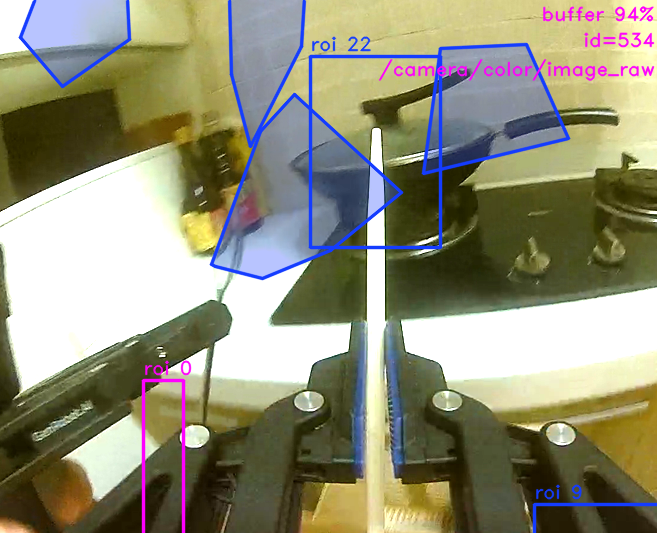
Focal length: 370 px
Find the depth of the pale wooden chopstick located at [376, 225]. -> Around 14.0 centimetres.
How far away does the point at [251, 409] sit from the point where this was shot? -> Estimated at 39.2 centimetres.
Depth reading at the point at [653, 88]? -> 50.6 centimetres from the camera.
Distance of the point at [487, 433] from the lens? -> Its depth is about 6.6 centimetres.
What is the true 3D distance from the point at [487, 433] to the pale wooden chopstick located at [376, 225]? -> It comes to 9.1 centimetres.
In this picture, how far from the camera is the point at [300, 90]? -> Around 78.3 centimetres.
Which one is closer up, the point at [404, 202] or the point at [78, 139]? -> The point at [404, 202] sits closer.
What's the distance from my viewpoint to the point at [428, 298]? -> The camera is 39.4 centimetres from the point at [428, 298].
